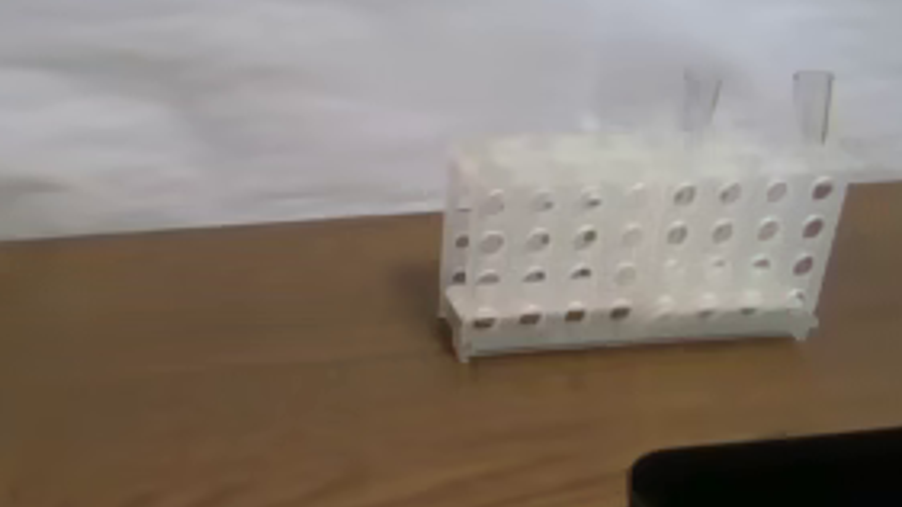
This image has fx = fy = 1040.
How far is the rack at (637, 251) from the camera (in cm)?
49.1
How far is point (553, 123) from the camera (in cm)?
63.9
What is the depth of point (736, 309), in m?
0.504
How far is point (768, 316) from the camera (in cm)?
50.7
